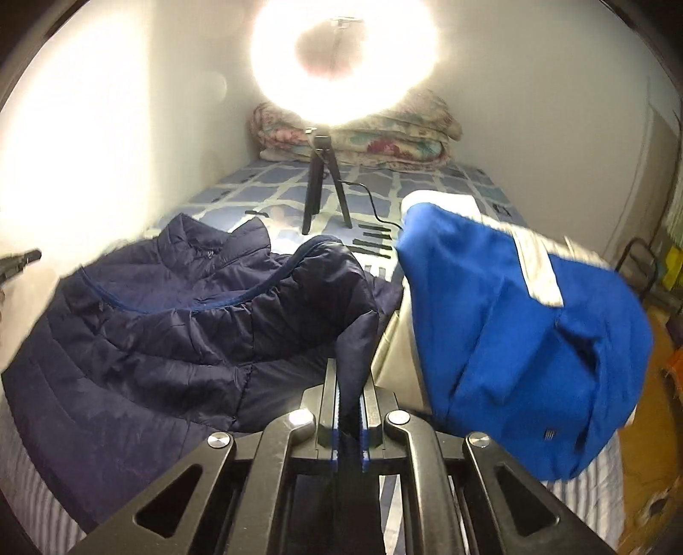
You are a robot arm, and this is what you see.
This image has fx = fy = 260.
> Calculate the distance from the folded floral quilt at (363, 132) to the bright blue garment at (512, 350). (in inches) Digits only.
33.3
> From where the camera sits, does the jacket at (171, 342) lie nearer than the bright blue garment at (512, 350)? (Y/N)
N
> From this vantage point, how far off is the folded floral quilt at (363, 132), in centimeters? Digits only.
77.4
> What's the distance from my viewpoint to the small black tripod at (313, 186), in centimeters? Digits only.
45.3
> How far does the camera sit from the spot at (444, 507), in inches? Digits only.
1.5
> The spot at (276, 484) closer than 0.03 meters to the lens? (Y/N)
N
